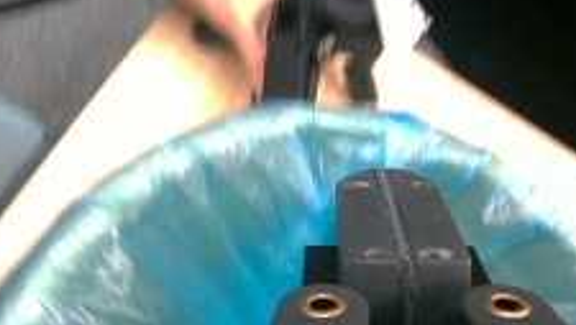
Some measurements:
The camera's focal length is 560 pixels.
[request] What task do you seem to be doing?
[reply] I seem to be putting something into a lined bin, or reaching into it.
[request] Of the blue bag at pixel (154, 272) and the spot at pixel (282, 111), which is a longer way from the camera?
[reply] spot at pixel (282, 111)
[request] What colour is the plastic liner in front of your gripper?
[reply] The plastic liner is blue.
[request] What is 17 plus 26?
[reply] 17 plus 26 is 43.
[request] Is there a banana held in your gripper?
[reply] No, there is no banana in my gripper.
